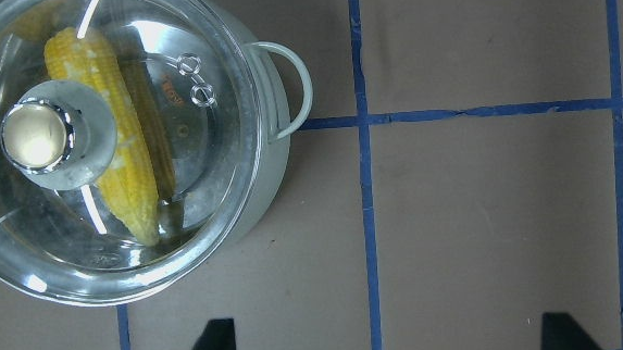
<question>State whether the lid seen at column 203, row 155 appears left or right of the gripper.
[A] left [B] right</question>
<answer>A</answer>
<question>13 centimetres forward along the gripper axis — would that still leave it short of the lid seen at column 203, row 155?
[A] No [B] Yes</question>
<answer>B</answer>
